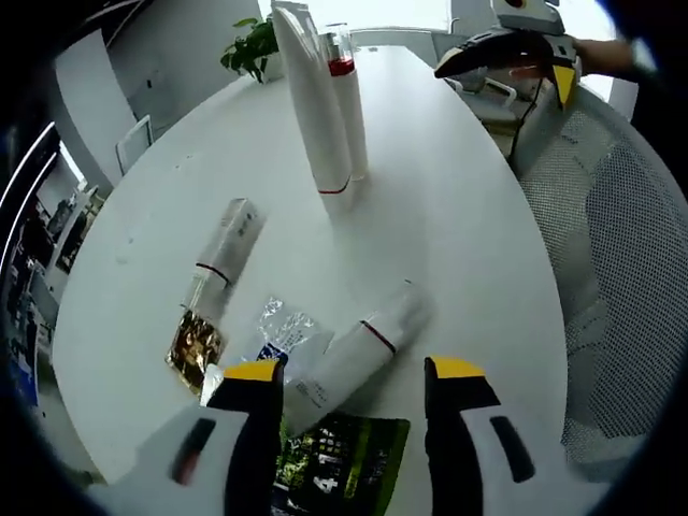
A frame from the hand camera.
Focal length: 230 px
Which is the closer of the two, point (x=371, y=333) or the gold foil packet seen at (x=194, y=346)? point (x=371, y=333)
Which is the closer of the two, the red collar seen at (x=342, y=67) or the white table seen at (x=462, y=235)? red collar
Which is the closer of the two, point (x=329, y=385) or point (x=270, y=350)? point (x=329, y=385)
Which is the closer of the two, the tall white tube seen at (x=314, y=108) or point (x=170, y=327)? tall white tube seen at (x=314, y=108)
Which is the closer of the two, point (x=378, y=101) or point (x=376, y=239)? point (x=376, y=239)
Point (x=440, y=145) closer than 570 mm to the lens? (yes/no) Yes.
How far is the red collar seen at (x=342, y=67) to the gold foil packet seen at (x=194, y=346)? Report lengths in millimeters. 270
